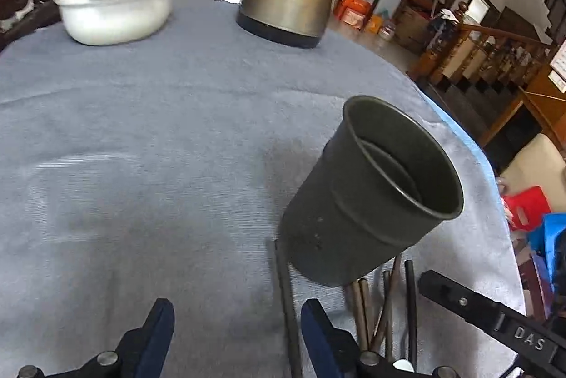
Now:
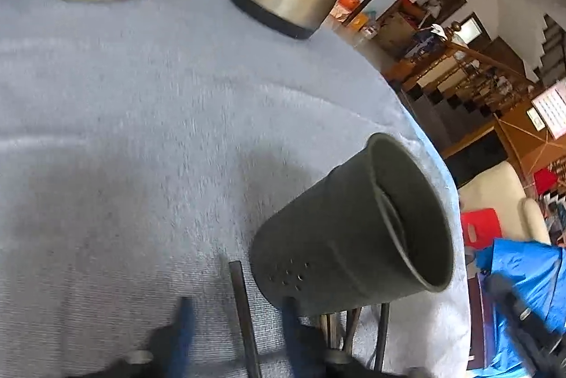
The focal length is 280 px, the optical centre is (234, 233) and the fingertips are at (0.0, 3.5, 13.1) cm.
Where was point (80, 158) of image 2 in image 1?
[121, 168]
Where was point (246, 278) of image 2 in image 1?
[277, 252]
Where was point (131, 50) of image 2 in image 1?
[154, 79]
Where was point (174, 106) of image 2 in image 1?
[198, 119]
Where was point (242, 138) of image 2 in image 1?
[262, 138]
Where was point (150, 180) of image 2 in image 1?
[183, 180]
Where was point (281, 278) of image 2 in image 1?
[306, 246]
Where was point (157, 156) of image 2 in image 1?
[188, 160]
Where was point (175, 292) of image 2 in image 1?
[211, 267]
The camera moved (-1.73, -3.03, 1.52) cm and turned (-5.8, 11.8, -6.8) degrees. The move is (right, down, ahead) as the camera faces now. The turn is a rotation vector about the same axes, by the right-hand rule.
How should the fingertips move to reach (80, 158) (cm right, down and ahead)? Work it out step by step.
In image 1: (121, 168)
Lens distortion: noticeable, but triangulation still works here
Without the rotation = (121, 168) rotated by (5.8, -11.8, 6.8) degrees = (53, 109)
Parallax in y = 109 - 158 = -49 px
Pixels from centre = 109 - 233 = -124 px
Depth = (focal length · move down - pixels from centre · move ahead) / parallax = (280 · (-3.03) - (-124) · 1.52) / (-49) = (-848.4 - (-188.48)) / (-49) = -659.92 / (-49) = 13.5 cm
Right of the camera ≈ -8.6 cm
Down from the camera ≈ -4.1 cm
From the fingertips = (right, down, depth) - fingertips = (-8.6, -4.1, 13.5) - (0.0, 3.5, 13.1) = (-8.6, -7.6, 0.4) cm
Would closing now pinch that exact spot? no
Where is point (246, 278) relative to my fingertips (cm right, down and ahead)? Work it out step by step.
In image 1: (277, 252)
Lens distortion: small
Without the rotation = (277, 252) rotated by (5.8, -11.8, 6.8) degrees = (218, 225)
Parallax in y = 225 - 278 = -53 px
Pixels from centre = 225 - 233 = -8 px
Depth = (focal length · move down - pixels from centre · move ahead) / parallax = (280 · (-3.03) - (-8) · 1.52) / (-53) = (-848.4 - (-12.16)) / (-53) = -836.24 / (-53) = 15.8 cm
Right of the camera = (x - centre x) · depth / focal length = (246 - 234) · 15.8 / 280 = 0.7 cm
Down from the camera = (y - centre y) · depth / focal length = (278 - 233) · 15.8 / 280 = 2.5 cm
From the fingertips = (right, down, depth) - fingertips = (0.7, 2.5, 15.8) - (0.0, 3.5, 13.1) = (0.7, -1.0, 2.7) cm
Would closing now pinch that exact spot? no
